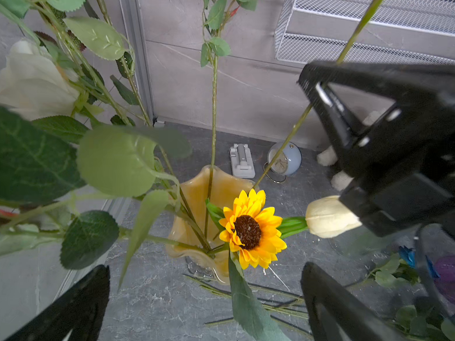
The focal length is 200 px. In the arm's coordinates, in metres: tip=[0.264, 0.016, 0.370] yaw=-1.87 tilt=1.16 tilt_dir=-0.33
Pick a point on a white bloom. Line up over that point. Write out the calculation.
White bloom: at (31, 87)
Going straight down, the gripper lands at: (191, 322)
Gap right in the picture ≈ -0.140 m
Gap up in the picture ≈ 0.123 m
Picture right, in the arm's axes = (cos(yaw), sin(yaw)) = (cos(-1.87), sin(-1.87)) = (-0.295, -0.956)
Picture up, in the arm's axes = (-sin(yaw), cos(yaw)) = (0.956, -0.295)
Move = gap right × picture right + gap up × picture up = -0.140 × (-0.295, -0.956) + 0.123 × (0.956, -0.295) = (0.159, 0.098) m
Target = tip + move = (0.264, 0.016) + (0.159, 0.098) = (0.423, 0.114) m
Length of the move = √(0.159² + 0.098²) = 0.187 m
Lined up before the move (within 0.02 m)? 0.187 ≥ 0.02, so no
